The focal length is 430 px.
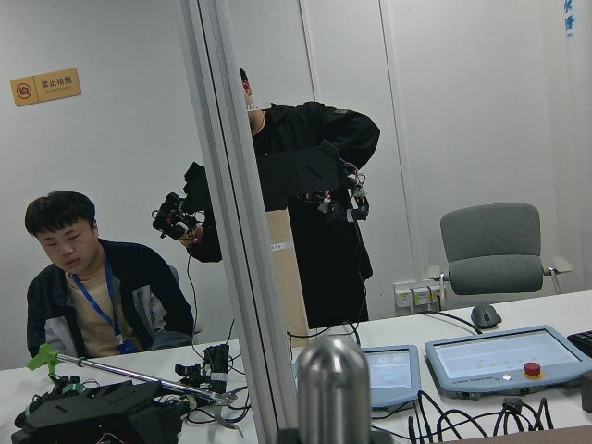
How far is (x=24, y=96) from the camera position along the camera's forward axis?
2467mm

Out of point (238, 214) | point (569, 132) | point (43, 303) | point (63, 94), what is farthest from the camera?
point (63, 94)

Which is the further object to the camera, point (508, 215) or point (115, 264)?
point (508, 215)

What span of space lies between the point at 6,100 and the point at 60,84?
337mm

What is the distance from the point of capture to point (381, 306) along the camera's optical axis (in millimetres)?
2597

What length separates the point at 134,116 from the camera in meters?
2.480

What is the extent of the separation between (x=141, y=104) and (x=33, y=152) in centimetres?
71.0

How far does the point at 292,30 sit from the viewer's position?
237.2 centimetres

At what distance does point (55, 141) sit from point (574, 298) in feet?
8.702

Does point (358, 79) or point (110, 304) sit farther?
point (358, 79)

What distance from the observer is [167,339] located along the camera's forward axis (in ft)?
4.705

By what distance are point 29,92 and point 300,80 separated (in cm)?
156.8

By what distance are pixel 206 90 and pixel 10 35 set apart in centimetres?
259.9

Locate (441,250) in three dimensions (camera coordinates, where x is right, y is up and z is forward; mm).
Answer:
(856, -175, 2536)

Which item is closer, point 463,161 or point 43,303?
point 43,303

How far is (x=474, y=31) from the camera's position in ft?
7.676

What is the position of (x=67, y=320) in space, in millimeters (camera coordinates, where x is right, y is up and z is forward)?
(-741, -323, 1381)

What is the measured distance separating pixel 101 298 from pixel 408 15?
2085 mm

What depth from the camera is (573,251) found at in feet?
7.908

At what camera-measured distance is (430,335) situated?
1.142m

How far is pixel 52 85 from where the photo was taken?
2455 mm

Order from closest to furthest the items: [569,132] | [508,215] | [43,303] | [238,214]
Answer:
1. [238,214]
2. [43,303]
3. [508,215]
4. [569,132]

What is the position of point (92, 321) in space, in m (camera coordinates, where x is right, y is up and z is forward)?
(-0.667, -0.328, 1.390)
